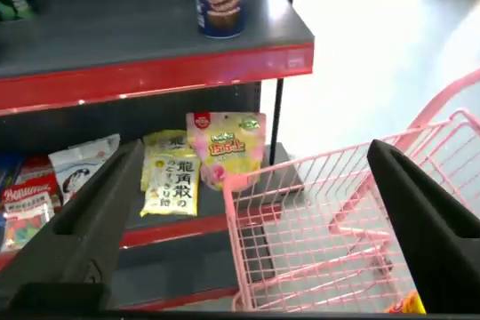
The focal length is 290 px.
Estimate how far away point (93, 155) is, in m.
0.738
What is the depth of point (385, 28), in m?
2.116
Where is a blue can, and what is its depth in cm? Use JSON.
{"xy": [220, 12], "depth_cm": 35.8}
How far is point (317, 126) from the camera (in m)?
1.606
